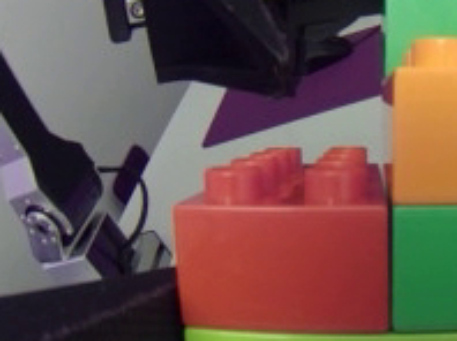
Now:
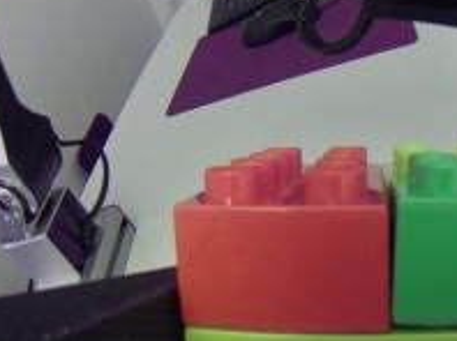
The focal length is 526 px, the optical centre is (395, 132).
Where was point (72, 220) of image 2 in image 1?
[111, 244]
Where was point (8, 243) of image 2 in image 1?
[46, 263]
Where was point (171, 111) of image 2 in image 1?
[207, 143]
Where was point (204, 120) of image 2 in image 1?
[238, 152]
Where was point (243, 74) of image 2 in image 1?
[276, 108]
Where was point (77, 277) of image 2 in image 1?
hidden
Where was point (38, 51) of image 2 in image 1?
[73, 83]
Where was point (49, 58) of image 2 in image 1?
[85, 90]
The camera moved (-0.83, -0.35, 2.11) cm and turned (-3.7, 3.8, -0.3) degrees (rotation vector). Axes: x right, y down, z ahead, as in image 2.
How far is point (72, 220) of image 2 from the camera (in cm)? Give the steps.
Same point in image 1: (111, 244)
Lens distortion: too large to triangulate
Depth ~ 40.3 cm
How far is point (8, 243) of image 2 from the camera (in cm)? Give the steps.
Same point in image 1: (46, 263)
Lens distortion: too large to triangulate
Depth ~ 34.9 cm
